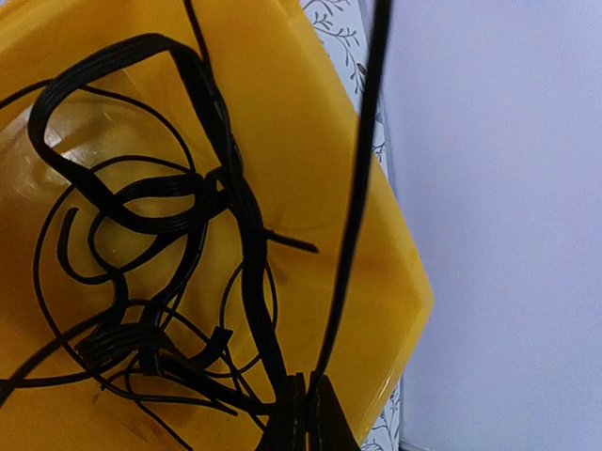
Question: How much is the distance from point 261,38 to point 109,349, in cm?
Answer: approx 10.4cm

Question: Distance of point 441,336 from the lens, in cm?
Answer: 28.8cm.

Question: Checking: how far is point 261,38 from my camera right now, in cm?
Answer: About 6.6cm from the camera.

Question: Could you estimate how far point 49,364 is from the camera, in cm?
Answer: Estimated at 8.5cm.

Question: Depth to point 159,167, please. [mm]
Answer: I'd say 119mm.

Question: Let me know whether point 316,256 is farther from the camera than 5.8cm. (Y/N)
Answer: Y

